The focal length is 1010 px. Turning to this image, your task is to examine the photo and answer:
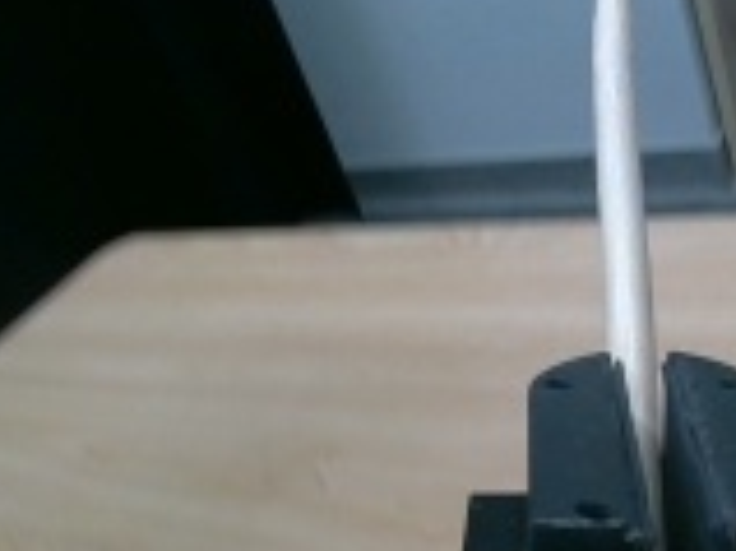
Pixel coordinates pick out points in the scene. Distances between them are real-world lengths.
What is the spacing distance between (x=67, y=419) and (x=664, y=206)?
1271 mm

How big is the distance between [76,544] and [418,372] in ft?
0.528

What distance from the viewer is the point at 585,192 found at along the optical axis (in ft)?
5.824

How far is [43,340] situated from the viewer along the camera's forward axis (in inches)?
25.02

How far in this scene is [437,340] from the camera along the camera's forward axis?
461 mm

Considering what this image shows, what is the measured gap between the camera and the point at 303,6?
1867 millimetres

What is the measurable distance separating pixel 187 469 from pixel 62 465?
3.15 inches

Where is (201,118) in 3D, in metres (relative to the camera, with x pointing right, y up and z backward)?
(-0.247, 0.240, -1.667)

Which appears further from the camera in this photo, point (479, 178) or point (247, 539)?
point (479, 178)

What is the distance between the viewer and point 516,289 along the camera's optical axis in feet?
1.539

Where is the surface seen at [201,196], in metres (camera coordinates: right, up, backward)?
(-0.269, 0.128, -1.796)

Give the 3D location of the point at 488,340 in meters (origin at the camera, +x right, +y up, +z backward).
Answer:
(0.054, -0.029, -0.444)

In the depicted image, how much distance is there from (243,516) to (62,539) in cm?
9.0

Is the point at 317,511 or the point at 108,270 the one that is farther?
the point at 108,270

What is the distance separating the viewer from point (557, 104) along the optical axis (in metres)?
1.713

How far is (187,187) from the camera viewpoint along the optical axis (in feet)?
5.901

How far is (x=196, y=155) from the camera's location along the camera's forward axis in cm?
172.8

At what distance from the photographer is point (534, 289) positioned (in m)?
0.463

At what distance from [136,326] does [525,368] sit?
0.880 ft

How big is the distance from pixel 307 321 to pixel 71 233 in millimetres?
1244

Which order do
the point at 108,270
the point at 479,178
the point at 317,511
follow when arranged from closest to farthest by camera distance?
the point at 317,511 < the point at 108,270 < the point at 479,178

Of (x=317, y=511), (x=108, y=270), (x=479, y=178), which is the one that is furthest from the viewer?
(x=479, y=178)
